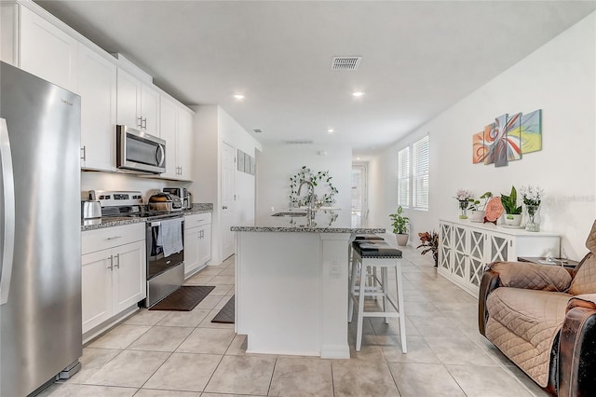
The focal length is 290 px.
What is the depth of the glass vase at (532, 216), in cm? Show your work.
Edges: (532, 205), (532, 231)
Actual span ≈ 25.4 cm
Apparent span = 231 - 205 = 26 px
Distance = focal length · actual span / apparent span = 290 · 25.4 / 26 = 283.3 cm
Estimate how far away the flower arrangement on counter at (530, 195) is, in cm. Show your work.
Edges: (520, 192), (543, 192)
Actual span ≈ 22.8 cm
Apparent span = 543 - 520 = 23 px
Distance = focal length · actual span / apparent span = 290 · 22.8 / 23 = 287.5 cm
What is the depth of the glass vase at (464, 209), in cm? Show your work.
Edges: (463, 199), (464, 219)
Actual span ≈ 26.5 cm
Apparent span = √((464 - 463)² + (219 - 199)²) = 20 px
Distance = focal length · actual span / apparent span = 290 · 26.5 / 20 = 384.2 cm
